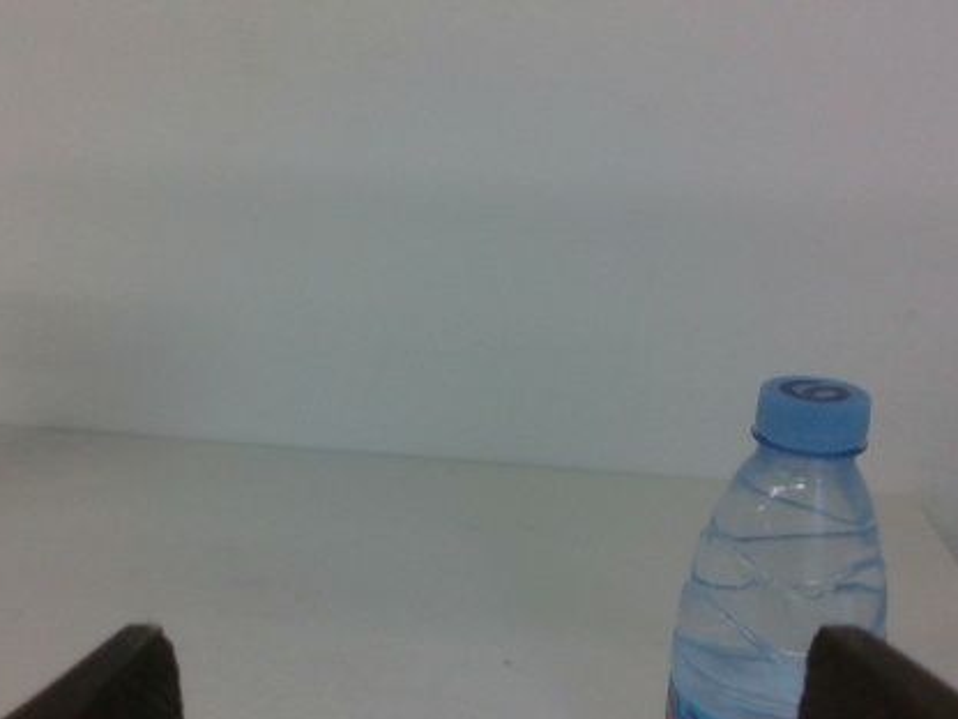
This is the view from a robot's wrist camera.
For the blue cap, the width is 3 centimetres.
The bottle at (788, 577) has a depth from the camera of 31 centimetres.
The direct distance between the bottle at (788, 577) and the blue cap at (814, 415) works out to 5 centimetres.
